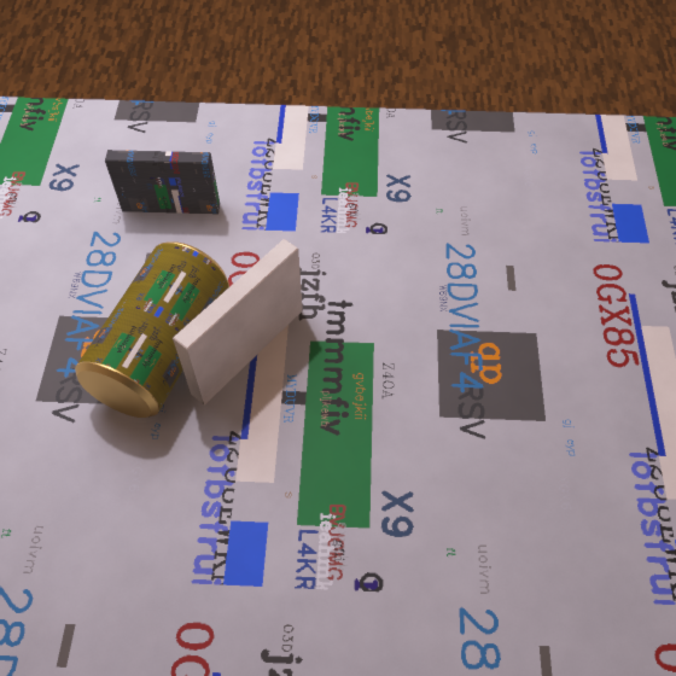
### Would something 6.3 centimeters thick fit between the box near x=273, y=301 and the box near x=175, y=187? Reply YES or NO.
YES.

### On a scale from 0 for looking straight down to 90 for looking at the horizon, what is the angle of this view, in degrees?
32

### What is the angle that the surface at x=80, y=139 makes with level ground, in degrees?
0

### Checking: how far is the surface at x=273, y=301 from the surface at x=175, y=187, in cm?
15.6

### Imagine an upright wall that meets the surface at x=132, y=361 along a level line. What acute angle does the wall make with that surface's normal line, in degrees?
24

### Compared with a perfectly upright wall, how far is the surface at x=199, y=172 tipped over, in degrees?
0

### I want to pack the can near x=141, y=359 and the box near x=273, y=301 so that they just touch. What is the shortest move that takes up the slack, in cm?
0.5

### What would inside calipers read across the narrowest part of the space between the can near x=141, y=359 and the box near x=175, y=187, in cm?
7.4

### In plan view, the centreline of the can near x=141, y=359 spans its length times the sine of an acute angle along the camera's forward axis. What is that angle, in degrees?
68

